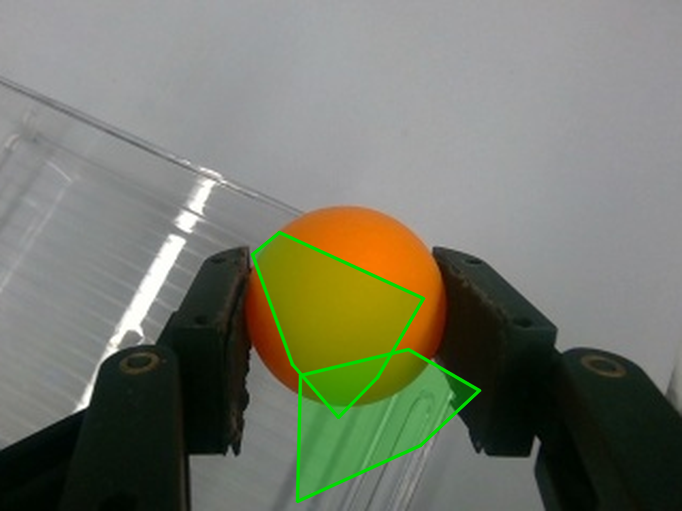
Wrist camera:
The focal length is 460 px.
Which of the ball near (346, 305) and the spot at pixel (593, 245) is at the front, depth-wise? ball near (346, 305)
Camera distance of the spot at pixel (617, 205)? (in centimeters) 26.6
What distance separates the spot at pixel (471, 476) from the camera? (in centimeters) 23.6
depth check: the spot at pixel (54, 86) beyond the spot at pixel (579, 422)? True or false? True.
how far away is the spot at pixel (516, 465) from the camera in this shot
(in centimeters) 23.7
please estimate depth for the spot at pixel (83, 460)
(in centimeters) 4.3
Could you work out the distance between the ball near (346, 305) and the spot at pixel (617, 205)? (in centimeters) 24.6
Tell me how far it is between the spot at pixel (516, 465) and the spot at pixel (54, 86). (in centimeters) 32.9
